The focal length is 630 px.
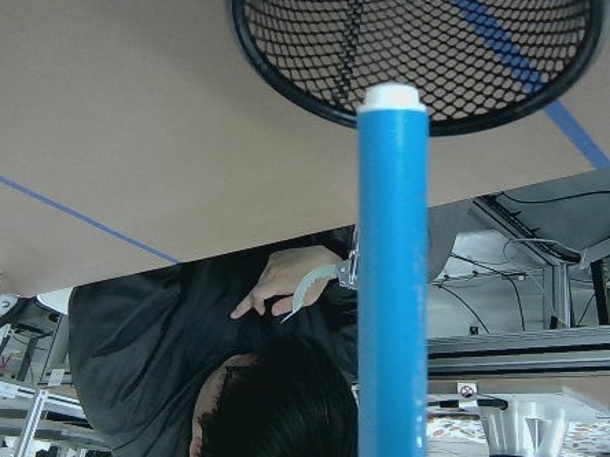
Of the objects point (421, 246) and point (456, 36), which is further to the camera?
point (456, 36)

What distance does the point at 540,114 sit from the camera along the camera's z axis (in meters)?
0.33

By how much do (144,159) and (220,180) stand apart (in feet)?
0.18

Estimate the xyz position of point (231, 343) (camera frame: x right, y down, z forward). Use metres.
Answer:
(-0.108, 0.169, 0.947)

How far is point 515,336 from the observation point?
1.02 meters

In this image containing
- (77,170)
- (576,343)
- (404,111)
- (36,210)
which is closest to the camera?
(404,111)

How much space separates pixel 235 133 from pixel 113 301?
529mm

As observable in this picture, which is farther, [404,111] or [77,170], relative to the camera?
[77,170]

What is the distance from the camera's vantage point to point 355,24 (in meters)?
0.20

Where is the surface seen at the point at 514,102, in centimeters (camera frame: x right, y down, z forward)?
(6.2, -3.7, 18.3)

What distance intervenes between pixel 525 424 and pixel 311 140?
865 millimetres

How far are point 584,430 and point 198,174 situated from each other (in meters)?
1.16

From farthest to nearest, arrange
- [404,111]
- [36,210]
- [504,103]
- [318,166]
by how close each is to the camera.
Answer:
[36,210] → [318,166] → [504,103] → [404,111]

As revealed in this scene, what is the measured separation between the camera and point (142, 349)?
87.0 cm

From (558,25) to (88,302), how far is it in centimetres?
80.1

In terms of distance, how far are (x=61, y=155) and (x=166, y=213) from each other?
0.10m

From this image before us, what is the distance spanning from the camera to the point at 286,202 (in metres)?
0.48

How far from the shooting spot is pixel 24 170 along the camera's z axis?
1.660 feet

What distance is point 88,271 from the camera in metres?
0.73

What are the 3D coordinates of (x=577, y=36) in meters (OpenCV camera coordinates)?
(0.070, -0.049, 0.157)

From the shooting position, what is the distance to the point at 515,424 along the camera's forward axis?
42.40 inches

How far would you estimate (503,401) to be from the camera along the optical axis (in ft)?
3.54
